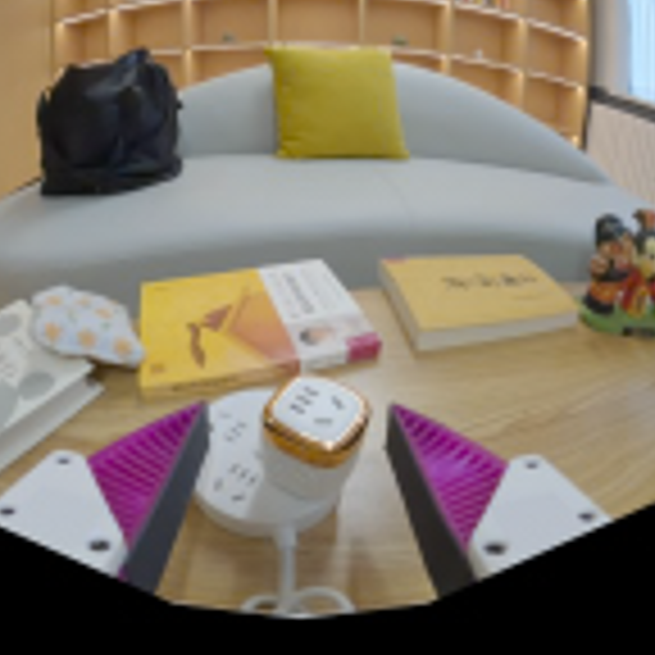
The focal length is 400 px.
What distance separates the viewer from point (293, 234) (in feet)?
2.327

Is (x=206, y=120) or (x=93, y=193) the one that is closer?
(x=93, y=193)

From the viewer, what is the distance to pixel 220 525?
20.9cm

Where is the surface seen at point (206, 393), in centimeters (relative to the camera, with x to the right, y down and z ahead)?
(-9.1, 5.3, 29.5)

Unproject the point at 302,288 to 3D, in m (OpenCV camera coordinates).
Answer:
(-0.024, -0.038, 0.391)

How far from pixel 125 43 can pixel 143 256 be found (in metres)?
2.404

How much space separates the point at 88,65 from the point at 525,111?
9.597 ft

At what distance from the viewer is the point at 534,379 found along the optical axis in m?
0.323

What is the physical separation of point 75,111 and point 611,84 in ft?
10.526

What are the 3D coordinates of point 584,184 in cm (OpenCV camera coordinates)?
(92.6, -45.5, 112.4)

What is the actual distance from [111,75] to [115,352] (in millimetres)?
722

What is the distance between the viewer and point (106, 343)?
272 mm

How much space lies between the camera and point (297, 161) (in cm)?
102.9

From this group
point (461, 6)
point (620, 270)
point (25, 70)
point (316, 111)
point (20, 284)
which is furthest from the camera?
point (461, 6)

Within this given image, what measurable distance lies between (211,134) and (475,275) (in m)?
0.976

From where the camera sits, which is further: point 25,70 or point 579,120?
point 579,120

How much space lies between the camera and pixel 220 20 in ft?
6.366

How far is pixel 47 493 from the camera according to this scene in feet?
0.257

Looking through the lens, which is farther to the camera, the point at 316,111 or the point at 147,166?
the point at 316,111

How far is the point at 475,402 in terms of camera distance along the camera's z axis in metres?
0.304

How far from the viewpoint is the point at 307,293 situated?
1.269ft

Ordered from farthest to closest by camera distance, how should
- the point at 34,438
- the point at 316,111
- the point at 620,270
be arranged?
the point at 316,111 → the point at 620,270 → the point at 34,438

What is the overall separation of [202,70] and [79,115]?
2.002 m
